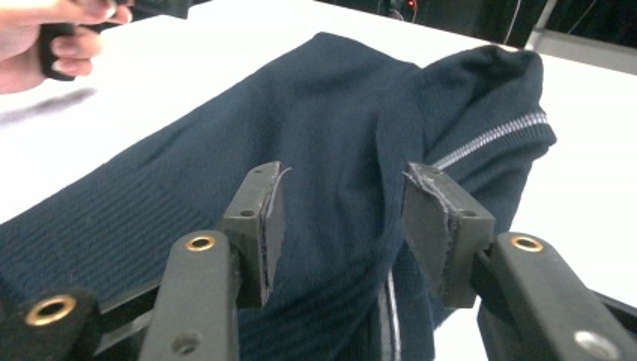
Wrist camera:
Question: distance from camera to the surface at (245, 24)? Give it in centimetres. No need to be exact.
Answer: 47 cm

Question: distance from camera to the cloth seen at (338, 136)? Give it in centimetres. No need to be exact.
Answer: 25 cm

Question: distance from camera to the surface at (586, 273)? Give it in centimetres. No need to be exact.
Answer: 19 cm

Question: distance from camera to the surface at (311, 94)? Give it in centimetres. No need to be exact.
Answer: 28 cm

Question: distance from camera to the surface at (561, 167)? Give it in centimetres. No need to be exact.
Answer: 25 cm

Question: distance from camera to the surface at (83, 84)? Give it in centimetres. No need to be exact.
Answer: 33 cm

